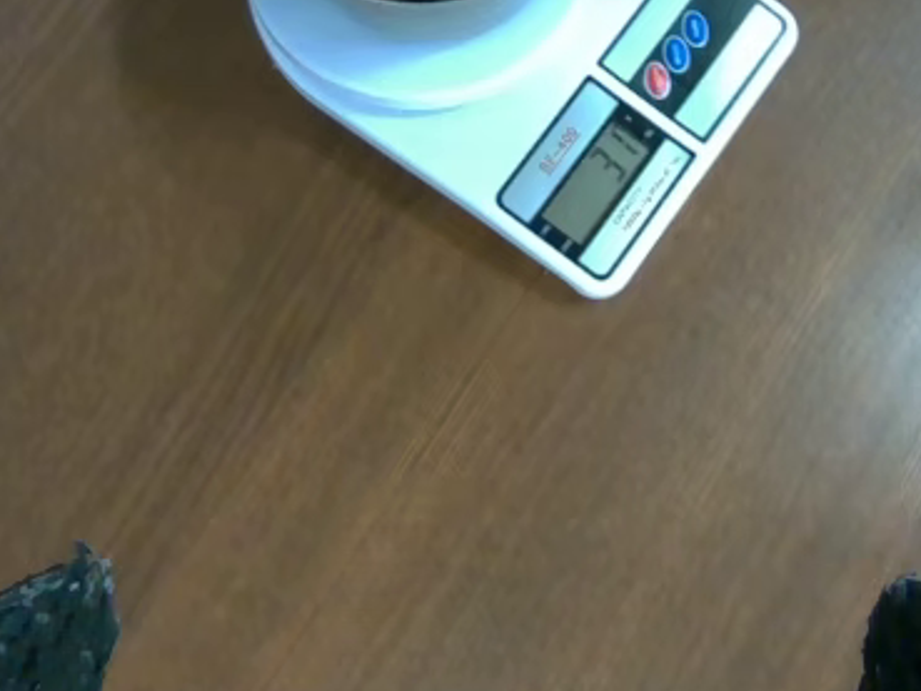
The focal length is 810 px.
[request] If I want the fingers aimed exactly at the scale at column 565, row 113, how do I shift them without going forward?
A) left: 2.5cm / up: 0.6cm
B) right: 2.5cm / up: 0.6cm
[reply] B
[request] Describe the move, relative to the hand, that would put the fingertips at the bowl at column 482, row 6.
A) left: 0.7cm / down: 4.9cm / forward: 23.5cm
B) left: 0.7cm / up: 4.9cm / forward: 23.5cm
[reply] B
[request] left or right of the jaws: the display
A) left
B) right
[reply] B
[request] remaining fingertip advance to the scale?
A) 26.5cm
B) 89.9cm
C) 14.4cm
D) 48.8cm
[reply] A
